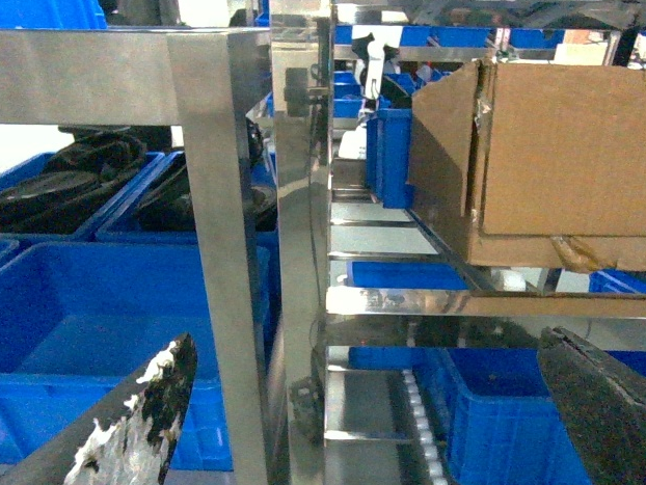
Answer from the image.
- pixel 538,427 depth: 59.5 centimetres
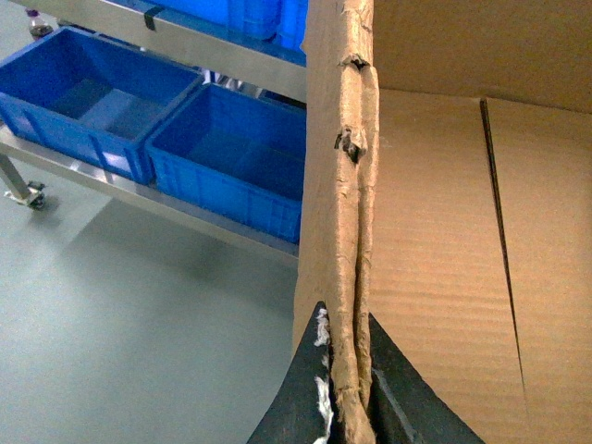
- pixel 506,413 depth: 24.3 centimetres
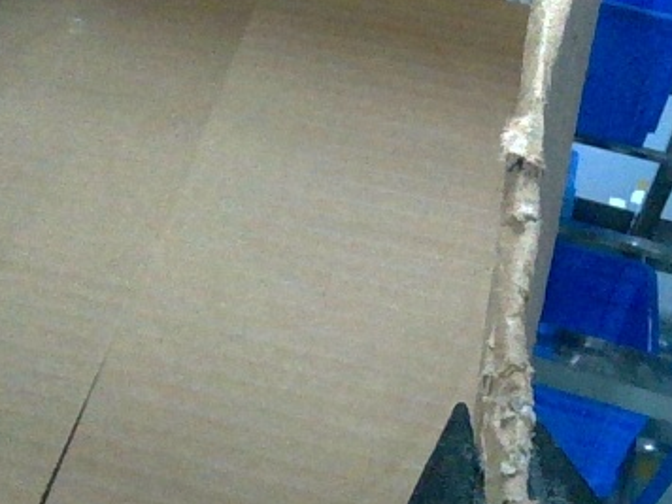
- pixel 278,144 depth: 32.6 centimetres
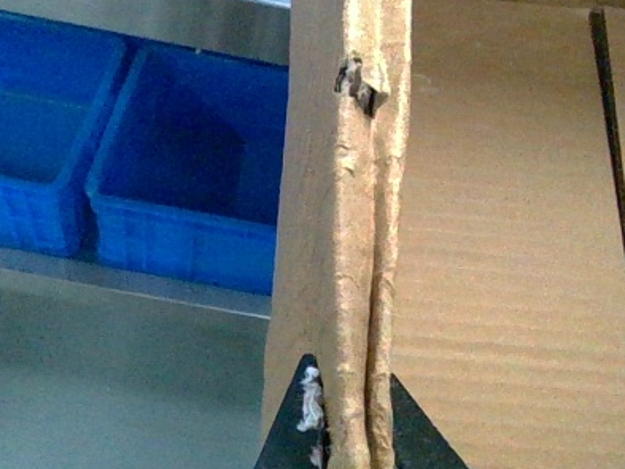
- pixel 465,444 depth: 26.1 centimetres
